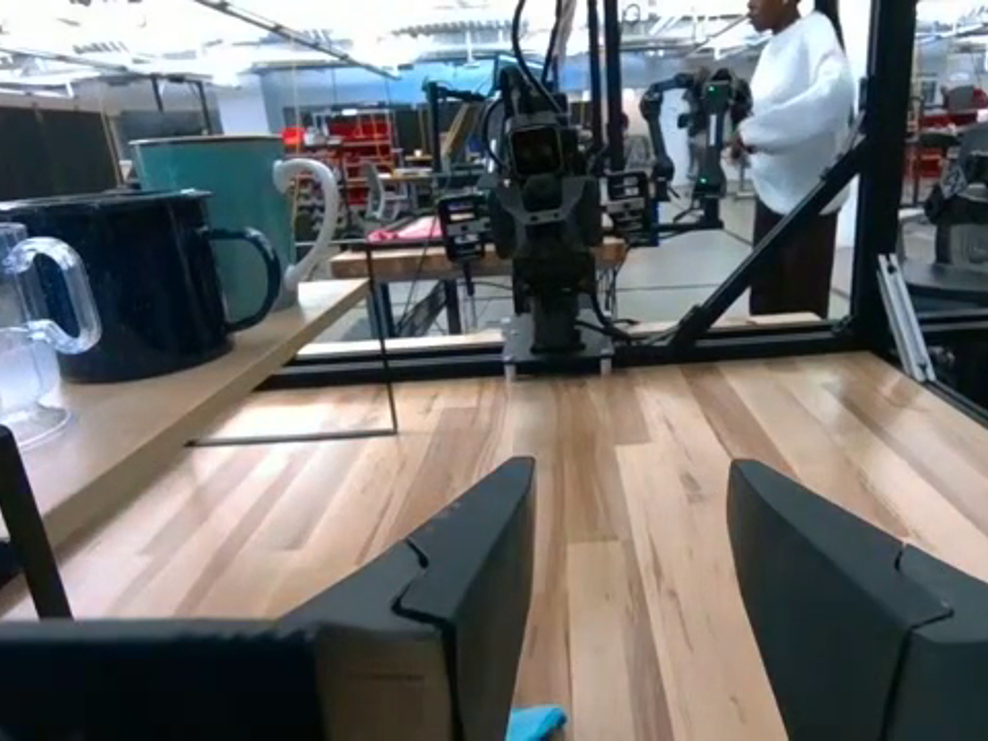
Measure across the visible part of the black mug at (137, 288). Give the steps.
True size ≈ 9.3 cm
Endpoints: (129, 195), (146, 377)
Size in pixels = √((146 - 129)² + (377 - 195)²) = 183 px
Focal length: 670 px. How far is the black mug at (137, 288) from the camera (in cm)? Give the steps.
Depth = focal length · true size / size in pixels = 670 · 9.3 / 183 = 34.0 cm
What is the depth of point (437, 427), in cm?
64.2
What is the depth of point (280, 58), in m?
4.322
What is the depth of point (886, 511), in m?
0.453
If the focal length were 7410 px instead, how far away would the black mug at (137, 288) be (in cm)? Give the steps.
Depth = focal length · true size / size in pixels = 7410 · 9.3 / 183 = 376.6 cm
